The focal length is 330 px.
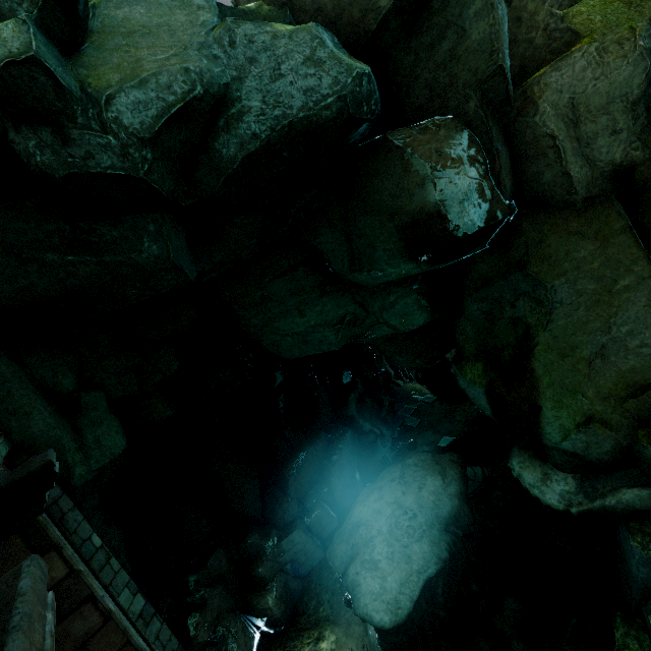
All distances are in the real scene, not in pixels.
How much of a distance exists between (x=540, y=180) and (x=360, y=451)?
17.7 m

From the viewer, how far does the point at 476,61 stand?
6.50 m

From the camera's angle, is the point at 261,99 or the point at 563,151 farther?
the point at 563,151

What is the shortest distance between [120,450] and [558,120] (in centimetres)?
1240

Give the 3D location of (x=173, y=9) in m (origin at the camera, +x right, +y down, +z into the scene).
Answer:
(-2.54, -5.28, 5.45)

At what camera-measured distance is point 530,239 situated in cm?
763

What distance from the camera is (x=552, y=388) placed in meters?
7.45

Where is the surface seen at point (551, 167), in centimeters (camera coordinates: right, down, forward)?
(496, -347, 714)

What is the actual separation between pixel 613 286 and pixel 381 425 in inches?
731

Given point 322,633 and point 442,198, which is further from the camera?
point 322,633

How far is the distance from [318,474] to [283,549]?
14.2ft

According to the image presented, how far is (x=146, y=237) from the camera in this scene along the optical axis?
231 inches

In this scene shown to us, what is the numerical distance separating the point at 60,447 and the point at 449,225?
913 centimetres

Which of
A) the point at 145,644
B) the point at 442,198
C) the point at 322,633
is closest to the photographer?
the point at 145,644

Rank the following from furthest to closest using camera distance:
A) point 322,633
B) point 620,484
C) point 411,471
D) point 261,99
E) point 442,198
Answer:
point 322,633 > point 411,471 > point 620,484 > point 442,198 > point 261,99

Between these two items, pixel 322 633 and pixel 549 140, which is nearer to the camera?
pixel 549 140

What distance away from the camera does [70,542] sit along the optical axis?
3602 millimetres

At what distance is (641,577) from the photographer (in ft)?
20.8

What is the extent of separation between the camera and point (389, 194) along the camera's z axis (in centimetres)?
736

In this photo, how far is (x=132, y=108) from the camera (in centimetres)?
489

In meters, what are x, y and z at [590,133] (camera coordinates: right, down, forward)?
(5.77, -4.18, 7.09)

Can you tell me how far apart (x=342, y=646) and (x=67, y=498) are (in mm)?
13024

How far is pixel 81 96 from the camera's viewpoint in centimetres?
464
